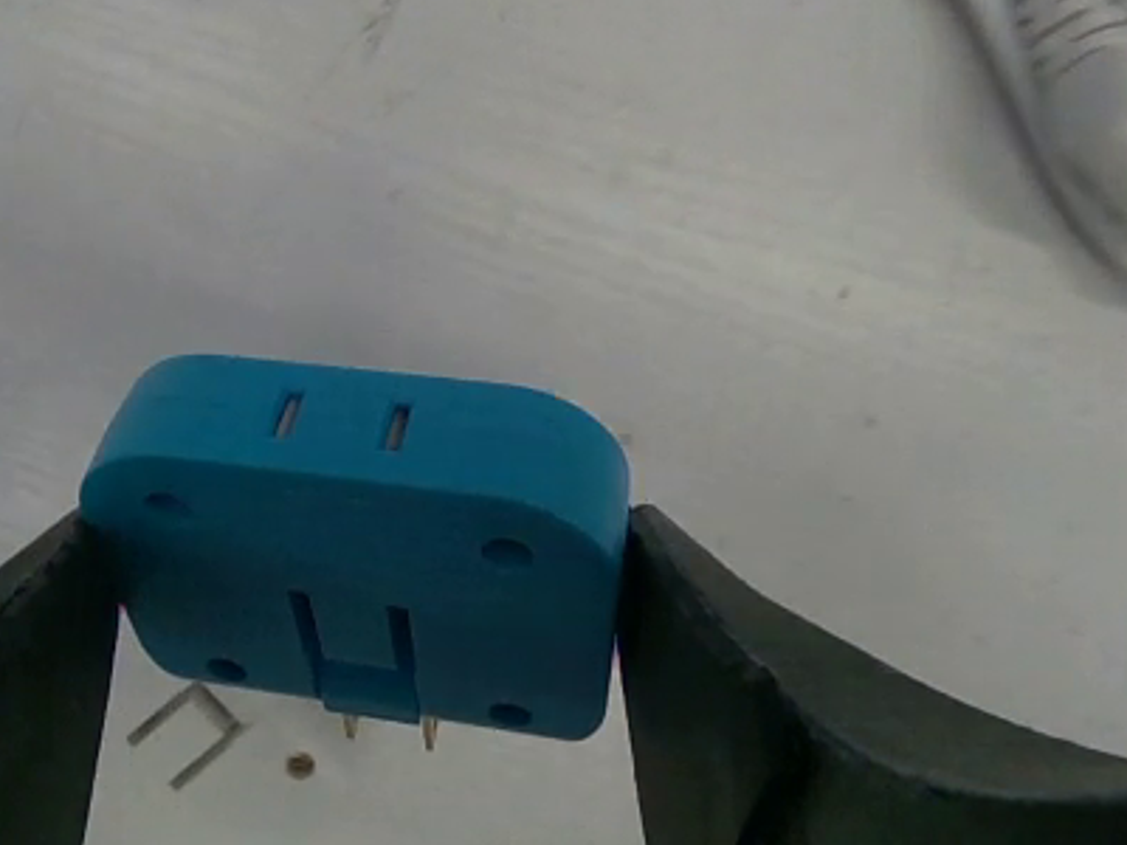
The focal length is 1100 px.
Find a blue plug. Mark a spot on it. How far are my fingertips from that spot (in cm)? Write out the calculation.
Where the fingertips would meet: pixel (377, 523), depth ≈ 14.8 cm
Blue plug: pixel (359, 542), depth ≈ 12.3 cm
Forward = object depth − fingertip depth = 12.3 − 14.8 = -2.5 cm
Right of the fingertips ≈ -0.1 cm
Down from the fingertips ≈ -0.2 cm
Straight-line distance = √(forward² + right² + down²) = √((-2.5)² + (-0.1)² + (-0.2)²) = 2.5 cm
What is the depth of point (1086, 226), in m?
0.222
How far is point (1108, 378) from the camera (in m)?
0.235
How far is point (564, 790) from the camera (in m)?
0.239
